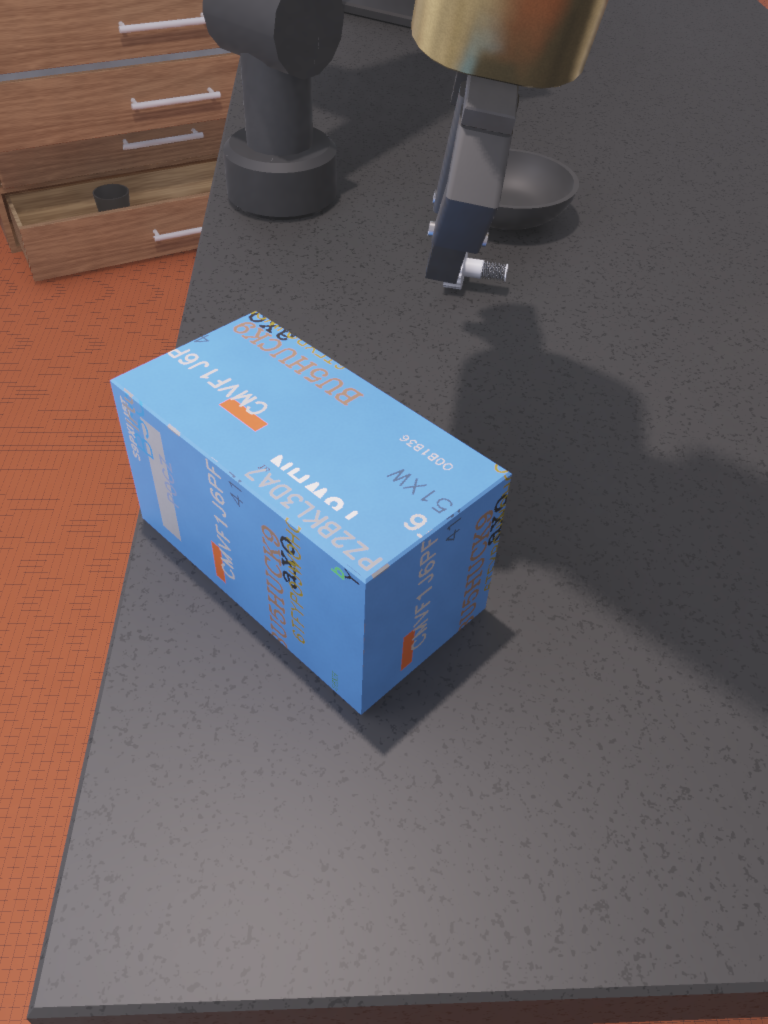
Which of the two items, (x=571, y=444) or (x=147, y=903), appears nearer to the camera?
(x=147, y=903)

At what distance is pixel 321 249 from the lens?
49.7 centimetres

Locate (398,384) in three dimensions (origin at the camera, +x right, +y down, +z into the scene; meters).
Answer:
(0.007, -0.061, 0.410)

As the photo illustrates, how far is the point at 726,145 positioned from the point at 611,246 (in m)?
0.19

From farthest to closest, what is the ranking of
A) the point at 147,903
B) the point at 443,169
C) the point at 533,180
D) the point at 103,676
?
the point at 533,180 → the point at 103,676 → the point at 443,169 → the point at 147,903

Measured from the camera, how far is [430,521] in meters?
0.25

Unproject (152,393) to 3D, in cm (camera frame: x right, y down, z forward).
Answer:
(-7.8, -4.0, 28.7)

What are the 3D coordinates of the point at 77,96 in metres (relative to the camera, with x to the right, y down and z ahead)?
(-0.547, -0.742, 1.523)

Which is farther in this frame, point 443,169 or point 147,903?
point 443,169

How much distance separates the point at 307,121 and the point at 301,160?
0.02 m

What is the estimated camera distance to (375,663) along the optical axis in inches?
10.56

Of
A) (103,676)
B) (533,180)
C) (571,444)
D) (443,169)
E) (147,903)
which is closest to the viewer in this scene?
(147,903)

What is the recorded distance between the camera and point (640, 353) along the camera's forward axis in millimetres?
435

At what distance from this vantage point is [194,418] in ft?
0.92

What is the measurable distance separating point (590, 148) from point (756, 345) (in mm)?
246

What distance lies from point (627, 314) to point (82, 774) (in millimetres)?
352

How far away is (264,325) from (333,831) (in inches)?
7.05

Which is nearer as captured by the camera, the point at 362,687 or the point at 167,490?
the point at 362,687

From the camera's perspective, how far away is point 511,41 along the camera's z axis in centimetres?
23.4

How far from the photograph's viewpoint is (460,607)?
0.973 feet

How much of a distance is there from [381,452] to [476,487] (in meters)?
0.03

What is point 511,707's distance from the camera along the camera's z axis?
28.7cm

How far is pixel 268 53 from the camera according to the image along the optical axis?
45.2 cm
